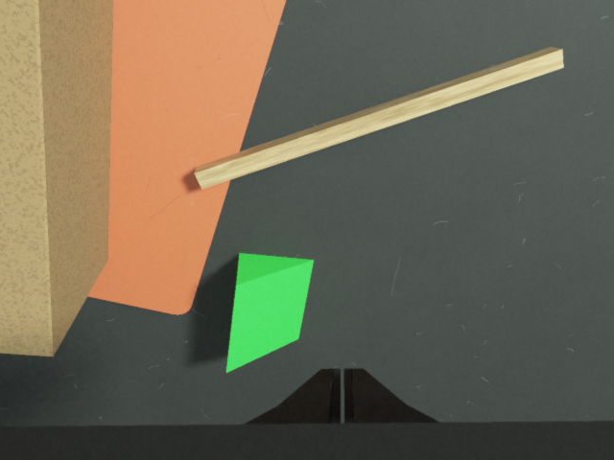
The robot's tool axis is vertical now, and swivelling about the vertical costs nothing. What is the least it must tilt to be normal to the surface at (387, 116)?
Approximately 0 degrees.

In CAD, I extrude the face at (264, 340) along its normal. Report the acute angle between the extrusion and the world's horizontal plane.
Approximately 53 degrees.

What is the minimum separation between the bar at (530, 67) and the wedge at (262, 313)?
Approximately 5.0 cm.

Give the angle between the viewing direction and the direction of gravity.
Approximately 28 degrees.

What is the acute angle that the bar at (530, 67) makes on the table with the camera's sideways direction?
Approximately 19 degrees.

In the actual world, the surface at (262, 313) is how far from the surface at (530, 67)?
Approximately 20.3 cm.

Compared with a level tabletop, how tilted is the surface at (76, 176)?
Approximately 90 degrees.

